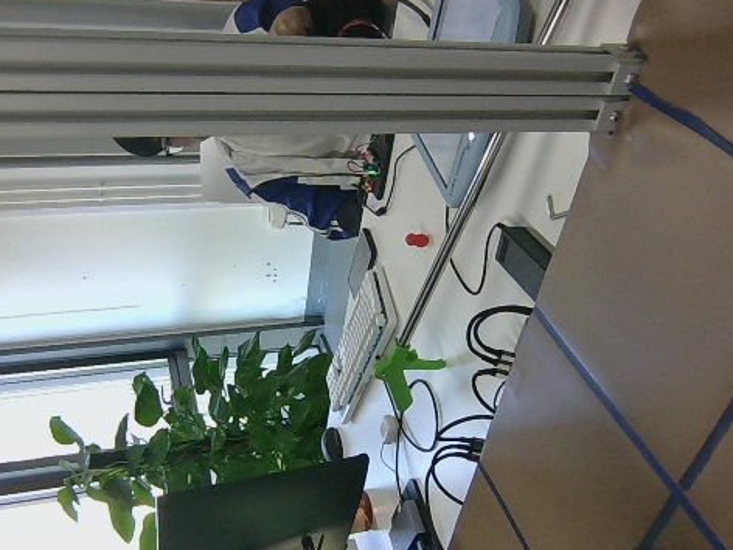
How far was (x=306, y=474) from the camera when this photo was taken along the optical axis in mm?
1050

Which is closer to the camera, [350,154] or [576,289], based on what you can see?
[576,289]

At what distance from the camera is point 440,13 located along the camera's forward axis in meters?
0.993

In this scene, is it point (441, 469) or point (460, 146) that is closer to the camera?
point (460, 146)

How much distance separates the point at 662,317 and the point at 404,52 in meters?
0.285

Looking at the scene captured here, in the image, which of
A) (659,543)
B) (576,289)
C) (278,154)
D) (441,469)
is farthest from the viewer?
(278,154)

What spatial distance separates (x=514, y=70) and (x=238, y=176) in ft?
4.045

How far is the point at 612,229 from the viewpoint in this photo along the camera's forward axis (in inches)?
24.41

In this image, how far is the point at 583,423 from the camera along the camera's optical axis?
26.64 inches

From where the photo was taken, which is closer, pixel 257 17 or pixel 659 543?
pixel 659 543

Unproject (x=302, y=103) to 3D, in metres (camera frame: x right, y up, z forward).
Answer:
(-0.044, 0.117, 0.496)

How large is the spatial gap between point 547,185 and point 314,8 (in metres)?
0.878

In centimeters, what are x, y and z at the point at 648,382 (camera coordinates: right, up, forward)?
(22.9, -8.8, 59.0)

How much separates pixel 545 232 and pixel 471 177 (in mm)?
139

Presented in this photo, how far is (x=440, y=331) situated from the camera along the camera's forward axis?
3.688 feet

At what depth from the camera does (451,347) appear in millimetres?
1093

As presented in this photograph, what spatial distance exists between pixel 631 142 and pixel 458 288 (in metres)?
0.489

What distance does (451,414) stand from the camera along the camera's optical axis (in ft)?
3.648

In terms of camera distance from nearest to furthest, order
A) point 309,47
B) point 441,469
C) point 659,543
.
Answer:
point 309,47 < point 659,543 < point 441,469

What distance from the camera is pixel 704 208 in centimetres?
52.6

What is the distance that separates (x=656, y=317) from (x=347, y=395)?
1.003 metres

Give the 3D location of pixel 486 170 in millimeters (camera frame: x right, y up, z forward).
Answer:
(142, 123, 863)

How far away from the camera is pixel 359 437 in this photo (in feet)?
5.076
